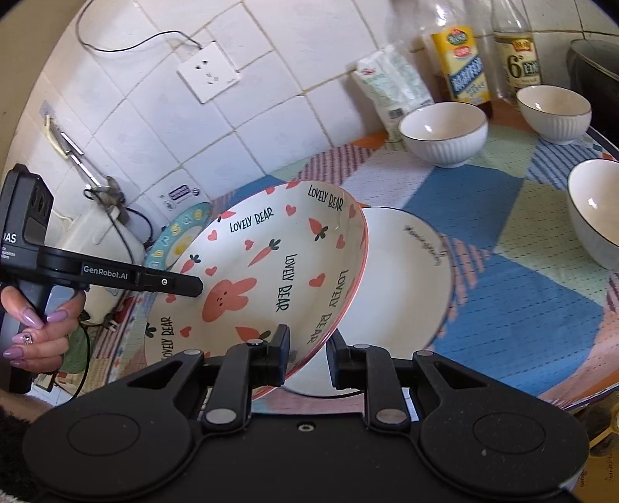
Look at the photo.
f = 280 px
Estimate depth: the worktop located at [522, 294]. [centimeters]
19.1

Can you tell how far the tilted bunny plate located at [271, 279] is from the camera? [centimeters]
20.7

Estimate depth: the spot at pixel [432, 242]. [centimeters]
22.9

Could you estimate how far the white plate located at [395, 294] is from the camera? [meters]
0.242

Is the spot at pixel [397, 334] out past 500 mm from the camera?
No.

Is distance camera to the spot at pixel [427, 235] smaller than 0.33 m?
Yes.

